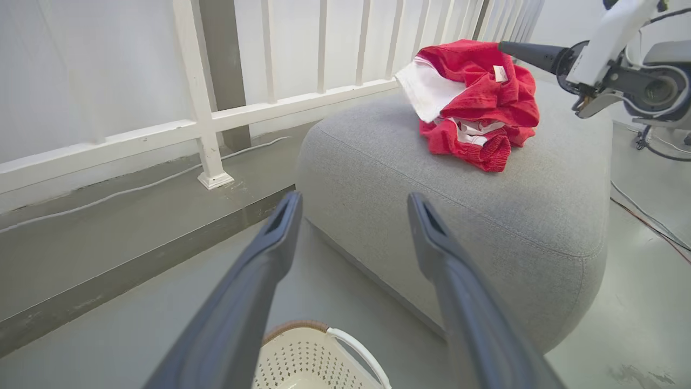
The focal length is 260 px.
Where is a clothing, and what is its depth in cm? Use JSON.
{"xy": [468, 91], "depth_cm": 38.4}
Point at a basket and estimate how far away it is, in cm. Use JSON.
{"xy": [305, 362], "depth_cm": 42.4}
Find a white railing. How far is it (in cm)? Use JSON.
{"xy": [509, 18], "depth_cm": 210.7}
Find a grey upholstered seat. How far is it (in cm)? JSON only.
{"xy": [524, 214], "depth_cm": 34.1}
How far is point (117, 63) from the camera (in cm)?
63.5
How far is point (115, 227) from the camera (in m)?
0.565
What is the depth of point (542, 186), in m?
0.375
